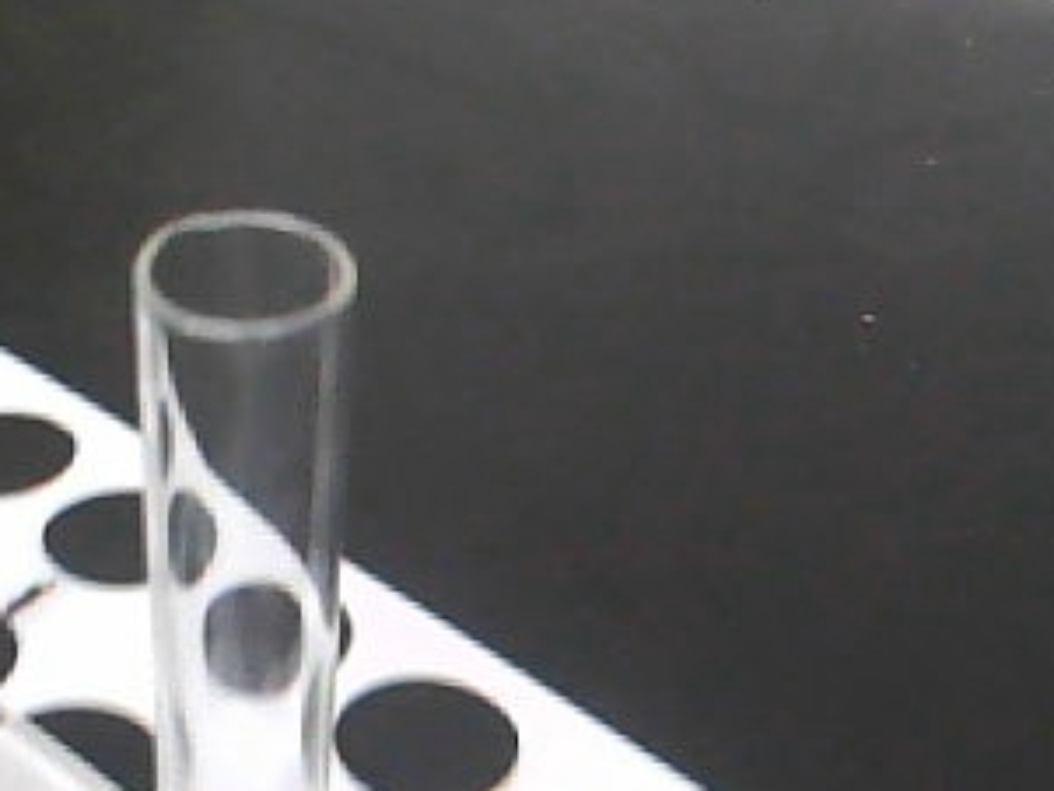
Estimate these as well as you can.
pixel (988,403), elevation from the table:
0.0 inches
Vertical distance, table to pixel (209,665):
6.0 inches
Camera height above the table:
10.1 inches
